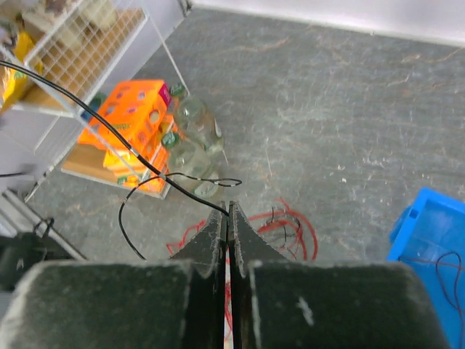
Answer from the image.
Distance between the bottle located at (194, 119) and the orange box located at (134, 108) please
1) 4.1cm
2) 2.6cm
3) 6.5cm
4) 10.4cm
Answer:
4)
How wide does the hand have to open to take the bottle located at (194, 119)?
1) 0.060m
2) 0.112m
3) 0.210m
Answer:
1)
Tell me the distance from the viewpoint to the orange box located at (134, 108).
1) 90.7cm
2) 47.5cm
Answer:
2)
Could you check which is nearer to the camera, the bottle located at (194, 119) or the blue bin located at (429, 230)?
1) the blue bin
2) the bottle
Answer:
1)
